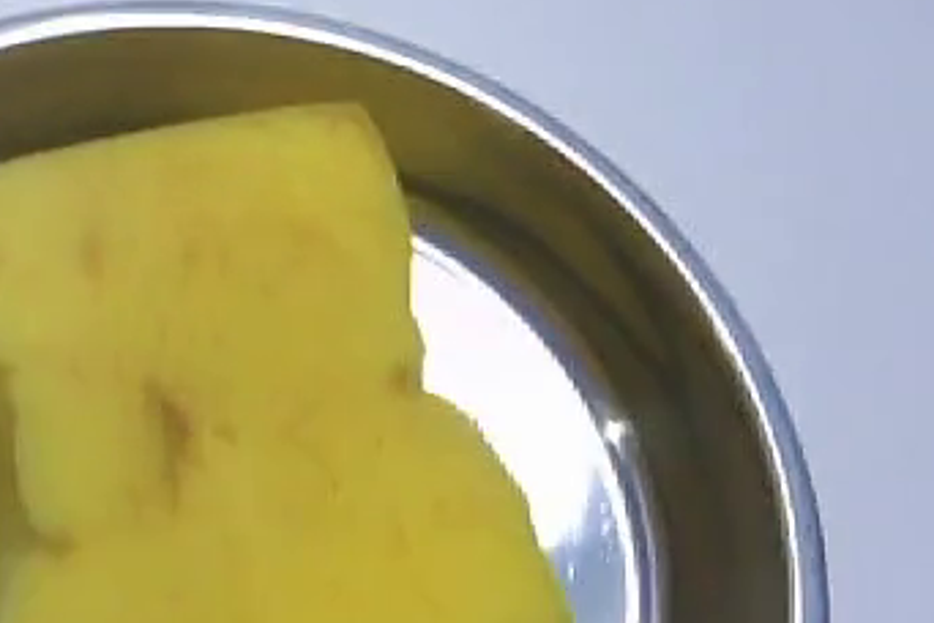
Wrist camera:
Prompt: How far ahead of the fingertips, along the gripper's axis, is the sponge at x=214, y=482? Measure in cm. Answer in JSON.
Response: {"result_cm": 9.4}

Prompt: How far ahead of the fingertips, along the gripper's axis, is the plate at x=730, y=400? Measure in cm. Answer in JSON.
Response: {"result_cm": 15.7}

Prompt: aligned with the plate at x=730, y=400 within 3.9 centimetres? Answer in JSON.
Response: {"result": false}

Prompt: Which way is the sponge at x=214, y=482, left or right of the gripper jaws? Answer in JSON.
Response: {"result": "left"}

